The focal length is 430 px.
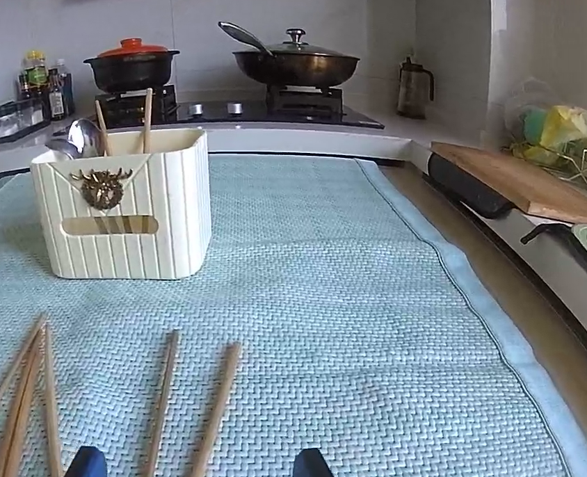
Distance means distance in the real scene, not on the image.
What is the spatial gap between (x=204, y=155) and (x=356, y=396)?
0.904ft

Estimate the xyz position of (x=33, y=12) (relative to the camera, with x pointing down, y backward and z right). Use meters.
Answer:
(-0.848, -1.132, -0.803)

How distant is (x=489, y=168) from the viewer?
61.0cm

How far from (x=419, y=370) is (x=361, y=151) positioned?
2.074 feet

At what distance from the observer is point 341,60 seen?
39.66 inches

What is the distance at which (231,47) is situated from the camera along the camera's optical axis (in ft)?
4.26

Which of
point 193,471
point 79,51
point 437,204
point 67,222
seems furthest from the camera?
point 79,51

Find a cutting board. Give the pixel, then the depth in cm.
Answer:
(532, 187), 55.3 cm

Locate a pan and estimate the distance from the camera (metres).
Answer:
(295, 62), 0.967 metres

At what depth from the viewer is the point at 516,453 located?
0.23m

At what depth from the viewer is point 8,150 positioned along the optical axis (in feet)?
2.59

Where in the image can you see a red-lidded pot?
[131,66]

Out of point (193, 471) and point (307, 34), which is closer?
point (193, 471)

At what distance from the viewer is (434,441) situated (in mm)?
242

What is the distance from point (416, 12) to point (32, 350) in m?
1.48

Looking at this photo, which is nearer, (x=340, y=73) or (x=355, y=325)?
(x=355, y=325)

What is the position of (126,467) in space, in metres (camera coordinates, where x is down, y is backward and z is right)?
(0.127, -0.201, -0.091)

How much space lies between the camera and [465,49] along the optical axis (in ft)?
3.31

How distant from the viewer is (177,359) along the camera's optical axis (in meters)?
0.29

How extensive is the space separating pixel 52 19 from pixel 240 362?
1.42m
